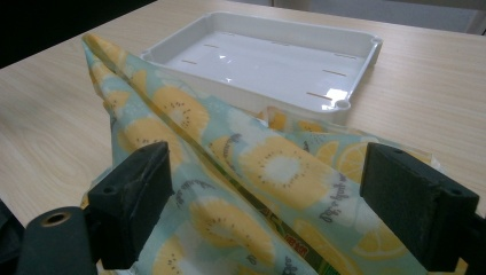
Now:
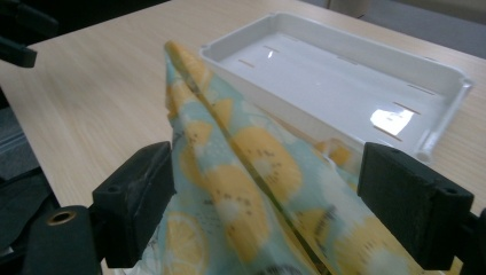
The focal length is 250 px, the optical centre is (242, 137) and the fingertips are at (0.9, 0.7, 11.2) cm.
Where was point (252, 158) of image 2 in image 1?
[168, 112]
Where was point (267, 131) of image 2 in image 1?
[179, 89]
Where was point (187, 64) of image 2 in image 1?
[105, 49]
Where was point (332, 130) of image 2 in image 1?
[267, 99]
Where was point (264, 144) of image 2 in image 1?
[175, 98]
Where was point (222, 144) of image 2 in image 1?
[139, 104]
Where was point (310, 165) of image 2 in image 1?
[220, 110]
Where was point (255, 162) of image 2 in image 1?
[170, 114]
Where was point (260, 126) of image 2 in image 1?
[172, 86]
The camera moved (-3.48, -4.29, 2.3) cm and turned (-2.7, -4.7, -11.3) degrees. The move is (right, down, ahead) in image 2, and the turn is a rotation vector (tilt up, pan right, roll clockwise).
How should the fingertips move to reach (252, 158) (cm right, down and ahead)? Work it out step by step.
In image 1: (168, 112)
Lens distortion: small
With the camera's turn undone = (168, 112) rotated by (2.7, 4.7, 11.3) degrees = (197, 89)
Shift in y = 89 - 158 = -69 px
Pixels from centre = 89 - 137 = -48 px
Depth = (focal length * move down - pixels from centre * move ahead) / shift = (250 * (-4.29) - (-48) * 2.3) / (-69) = (-1072.5 - (-110.4)) / (-69) = -962.1 / (-69) = 13.9 cm
Right of the camera = (x - centre x) * depth / focal length = (252 - 242) * 13.9 / 250 = 0.6 cm
Down from the camera = (y - centre y) * depth / focal length = (158 - 137) * 13.9 / 250 = 1.2 cm
Offset = (right, down, depth) - fingertips = (0.6, 1.2, 13.9) - (0.9, 0.7, 11.2) = (-0.3, 0.5, 2.7) cm
Between the fingers? no
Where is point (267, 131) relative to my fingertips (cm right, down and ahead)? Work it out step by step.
In image 1: (179, 89)
Lens distortion: small
With the camera's turn undone = (179, 89) rotated by (2.7, 4.7, 11.3) degrees = (211, 68)
Shift in y = 68 - 131 = -63 px
Pixels from centre = 68 - 137 = -69 px
Depth = (focal length * move down - pixels from centre * move ahead) / shift = (250 * (-4.29) - (-69) * 2.3) / (-63) = (-1072.5 - (-158.7)) / (-63) = -913.8 / (-63) = 14.5 cm
Right of the camera = (x - centre x) * depth / focal length = (267 - 242) * 14.5 / 250 = 1.4 cm
Down from the camera = (y - centre y) * depth / focal length = (131 - 137) * 14.5 / 250 = -0.3 cm
Offset = (right, down, depth) - fingertips = (1.4, -0.3, 14.5) - (0.9, 0.7, 11.2) = (0.5, -1.0, 3.3) cm
Between the fingers? no
